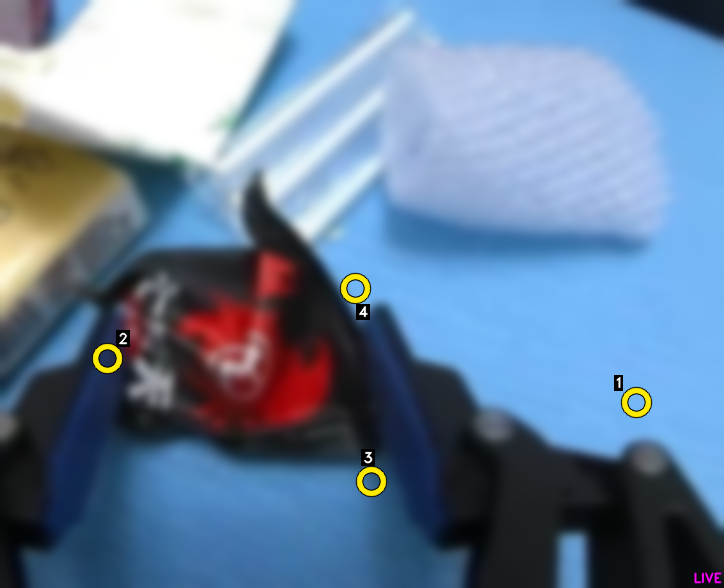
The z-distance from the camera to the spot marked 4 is 6 inches.
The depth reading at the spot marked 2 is 4 inches.
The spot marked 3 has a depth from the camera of 5 inches.
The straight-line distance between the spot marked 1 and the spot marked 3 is 3 inches.
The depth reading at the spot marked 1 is 5 inches.
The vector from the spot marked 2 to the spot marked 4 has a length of 3 inches.
